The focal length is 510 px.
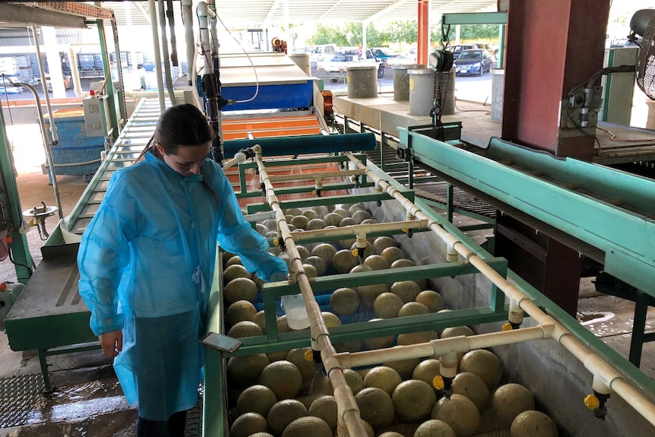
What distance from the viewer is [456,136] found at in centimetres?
455

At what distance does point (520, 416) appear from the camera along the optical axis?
7.61ft

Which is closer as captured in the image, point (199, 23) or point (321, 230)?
point (321, 230)

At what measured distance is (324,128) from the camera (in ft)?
22.6

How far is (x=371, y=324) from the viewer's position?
2.19 m

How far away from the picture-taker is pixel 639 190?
98.4 inches

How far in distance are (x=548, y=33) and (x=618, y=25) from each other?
28.8 m

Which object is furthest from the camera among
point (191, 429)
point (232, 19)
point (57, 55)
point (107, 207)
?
point (232, 19)

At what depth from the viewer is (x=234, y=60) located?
29.6ft

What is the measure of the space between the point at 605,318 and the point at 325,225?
272 cm

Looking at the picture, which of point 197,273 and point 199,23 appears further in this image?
point 199,23

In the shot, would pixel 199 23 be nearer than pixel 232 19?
Yes

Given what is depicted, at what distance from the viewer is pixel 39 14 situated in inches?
175

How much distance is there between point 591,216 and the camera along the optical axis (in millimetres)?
2178

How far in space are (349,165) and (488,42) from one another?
34.7 m

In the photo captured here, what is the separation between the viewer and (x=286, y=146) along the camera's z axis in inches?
176

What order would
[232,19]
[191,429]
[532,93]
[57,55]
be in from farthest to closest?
1. [232,19]
2. [57,55]
3. [532,93]
4. [191,429]

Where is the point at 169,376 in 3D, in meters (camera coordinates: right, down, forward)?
(-0.73, 0.73, 2.33)

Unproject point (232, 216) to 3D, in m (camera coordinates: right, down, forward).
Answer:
(-0.48, -0.01, 2.55)

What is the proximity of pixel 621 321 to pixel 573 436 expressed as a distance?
285 cm

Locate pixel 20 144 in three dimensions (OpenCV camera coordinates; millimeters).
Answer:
(-8444, -2051, 13930)

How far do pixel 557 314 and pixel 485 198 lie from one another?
51.8 inches

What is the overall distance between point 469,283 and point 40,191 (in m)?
8.97
